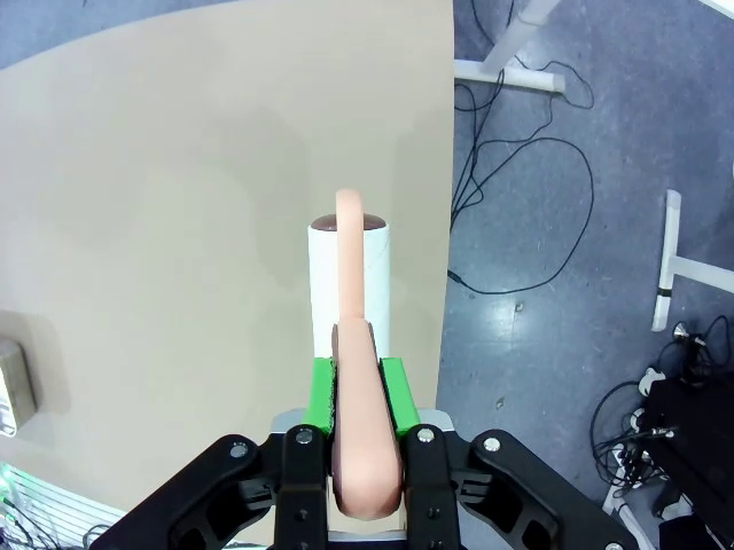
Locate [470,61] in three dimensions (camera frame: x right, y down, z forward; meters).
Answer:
(0.305, -0.656, 1.097)

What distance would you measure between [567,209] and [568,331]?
1.310 feet

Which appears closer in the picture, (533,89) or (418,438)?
(418,438)

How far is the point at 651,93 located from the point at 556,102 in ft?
1.314

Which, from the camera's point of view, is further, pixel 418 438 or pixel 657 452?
pixel 657 452

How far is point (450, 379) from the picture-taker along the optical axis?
51.27 inches

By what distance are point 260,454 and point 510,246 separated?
3.976ft

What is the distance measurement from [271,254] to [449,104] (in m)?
0.208

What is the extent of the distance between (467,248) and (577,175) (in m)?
0.431

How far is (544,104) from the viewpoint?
113.4cm

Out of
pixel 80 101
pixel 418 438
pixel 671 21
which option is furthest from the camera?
pixel 671 21

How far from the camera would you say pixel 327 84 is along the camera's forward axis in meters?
0.342

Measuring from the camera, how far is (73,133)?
358 mm

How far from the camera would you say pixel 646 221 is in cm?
117.7

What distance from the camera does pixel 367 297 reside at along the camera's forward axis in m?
0.216

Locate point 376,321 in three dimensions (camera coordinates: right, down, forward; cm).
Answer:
(0.5, 2.2, 22.3)

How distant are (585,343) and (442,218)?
3.778ft

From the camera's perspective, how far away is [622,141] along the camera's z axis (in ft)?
3.728

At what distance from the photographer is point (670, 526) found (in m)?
1.021

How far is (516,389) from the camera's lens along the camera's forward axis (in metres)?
1.298

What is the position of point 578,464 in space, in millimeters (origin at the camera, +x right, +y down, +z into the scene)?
(803, 701, 1344)

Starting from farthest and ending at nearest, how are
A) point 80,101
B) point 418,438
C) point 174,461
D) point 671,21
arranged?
point 671,21
point 174,461
point 80,101
point 418,438

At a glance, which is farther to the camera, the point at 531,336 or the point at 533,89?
the point at 531,336
